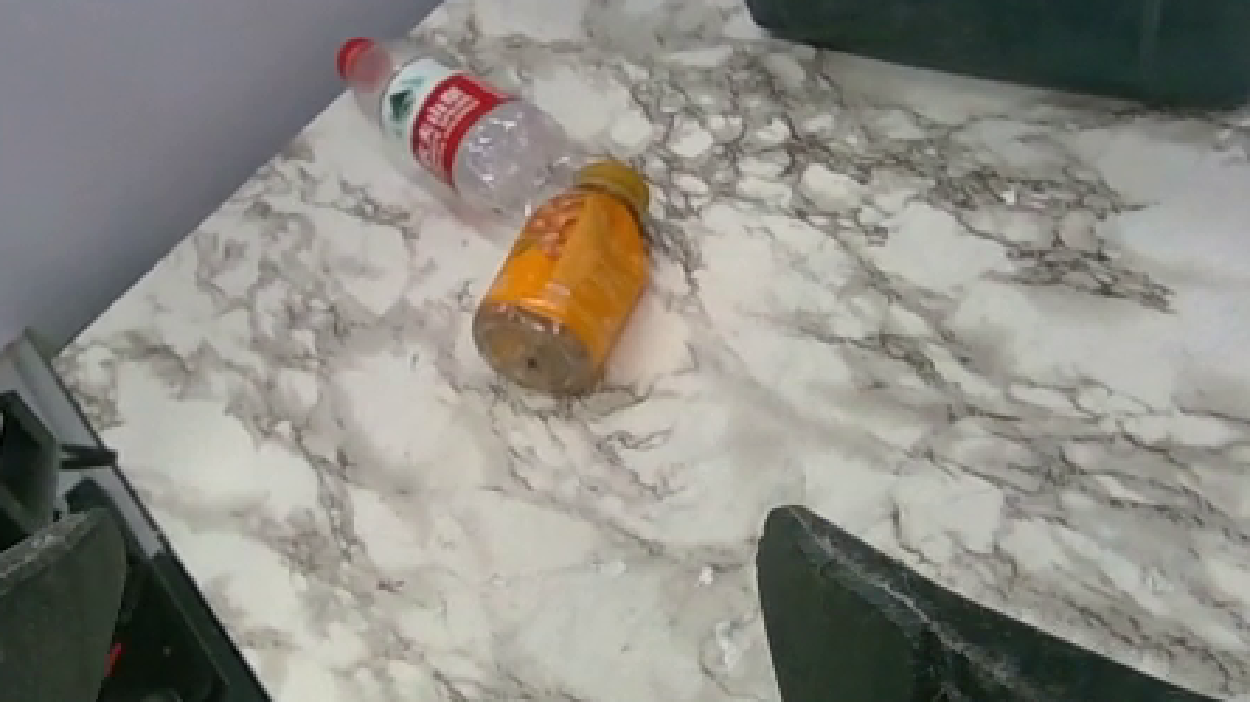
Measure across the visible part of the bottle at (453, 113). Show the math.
Actual size ≈ 5.7 cm
Edge pixels: (417, 161), (479, 81)
Size in the image = √((479 - 417)² + (161 - 81)²) = 101 px
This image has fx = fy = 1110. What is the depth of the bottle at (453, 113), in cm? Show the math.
Depth = focal length × actual size / size in the image = 1110 × 5.7 / 101 = 62.6 cm
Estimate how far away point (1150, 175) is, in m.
0.467
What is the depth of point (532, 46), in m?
0.727
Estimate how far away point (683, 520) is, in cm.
47.3
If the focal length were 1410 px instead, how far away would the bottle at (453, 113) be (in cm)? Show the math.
Depth = focal length × actual size / size in the image = 1410 × 5.7 / 101 = 79.6 cm
